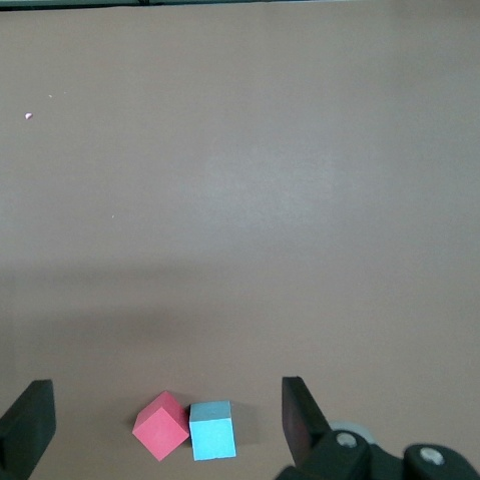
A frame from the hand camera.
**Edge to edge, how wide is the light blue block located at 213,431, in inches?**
About 2.5 inches

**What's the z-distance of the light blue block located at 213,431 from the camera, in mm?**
About 560 millimeters

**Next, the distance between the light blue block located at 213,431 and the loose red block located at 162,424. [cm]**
About 7.5 centimeters

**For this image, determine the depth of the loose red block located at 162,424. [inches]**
About 22.0 inches

